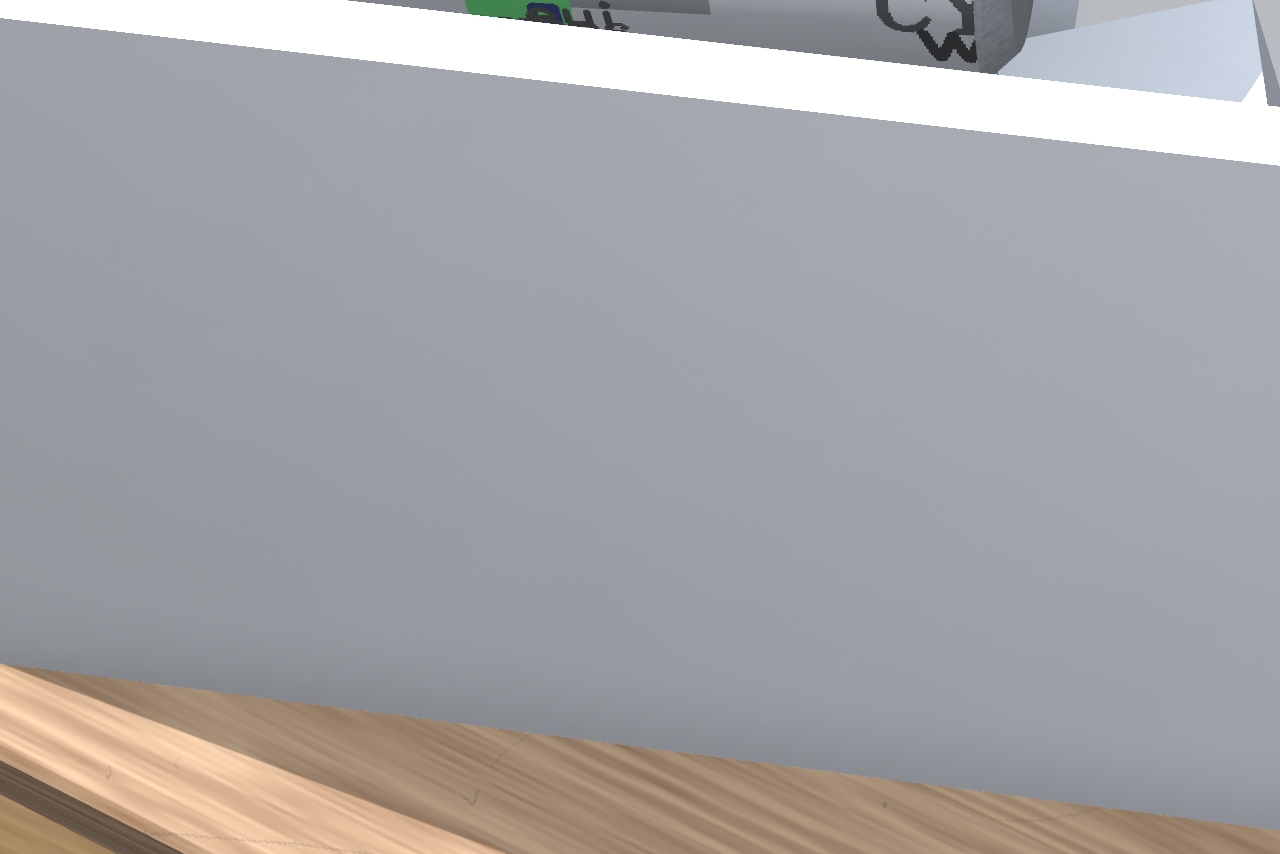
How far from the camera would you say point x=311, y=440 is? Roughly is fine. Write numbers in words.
forty-seven centimetres
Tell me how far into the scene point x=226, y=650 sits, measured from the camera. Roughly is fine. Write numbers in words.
fifty-five centimetres
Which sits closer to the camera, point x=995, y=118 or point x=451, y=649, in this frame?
point x=995, y=118
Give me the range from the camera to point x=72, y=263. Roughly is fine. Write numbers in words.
forty-three centimetres
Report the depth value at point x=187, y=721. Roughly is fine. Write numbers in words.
fifty-seven centimetres
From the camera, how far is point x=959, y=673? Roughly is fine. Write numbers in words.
fifty-two centimetres
